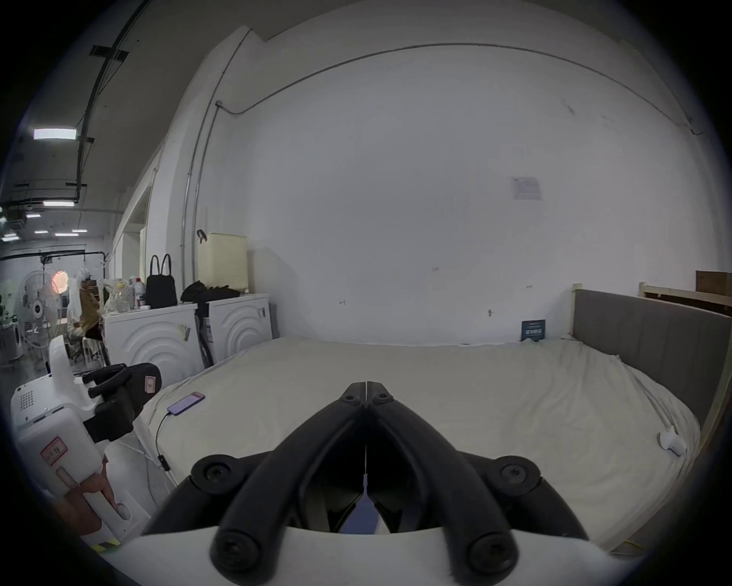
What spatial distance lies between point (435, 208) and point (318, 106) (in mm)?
1539

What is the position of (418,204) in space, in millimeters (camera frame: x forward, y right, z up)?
(1310, 338, 580)

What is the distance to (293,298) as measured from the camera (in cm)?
169.0

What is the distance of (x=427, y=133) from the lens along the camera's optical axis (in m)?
1.233

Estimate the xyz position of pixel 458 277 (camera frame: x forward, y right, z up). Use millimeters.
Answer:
(1265, 575, 101)

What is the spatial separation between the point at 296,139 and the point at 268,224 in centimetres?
85.0

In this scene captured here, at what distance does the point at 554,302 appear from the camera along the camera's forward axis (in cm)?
105.0

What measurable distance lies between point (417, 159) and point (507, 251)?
2.804 feet

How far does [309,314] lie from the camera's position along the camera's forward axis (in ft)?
5.407

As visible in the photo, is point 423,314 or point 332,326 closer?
point 423,314

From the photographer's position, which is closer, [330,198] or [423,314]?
[423,314]

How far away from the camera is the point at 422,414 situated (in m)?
0.581

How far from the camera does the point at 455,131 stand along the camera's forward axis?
45.86 inches

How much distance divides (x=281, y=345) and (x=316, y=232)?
85.9cm

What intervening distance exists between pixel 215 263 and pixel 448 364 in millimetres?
1662

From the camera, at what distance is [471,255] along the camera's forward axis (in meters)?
1.227

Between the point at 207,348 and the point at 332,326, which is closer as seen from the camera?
the point at 207,348

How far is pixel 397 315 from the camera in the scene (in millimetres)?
1412

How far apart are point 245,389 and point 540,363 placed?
128.7 centimetres

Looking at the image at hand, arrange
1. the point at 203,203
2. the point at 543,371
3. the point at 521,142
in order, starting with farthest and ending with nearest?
the point at 203,203
the point at 521,142
the point at 543,371

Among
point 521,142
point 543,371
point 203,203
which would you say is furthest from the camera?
point 203,203

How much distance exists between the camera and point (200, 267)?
137.6 centimetres

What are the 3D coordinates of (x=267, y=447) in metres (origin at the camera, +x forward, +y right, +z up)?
(0.439, -0.260, -0.406)
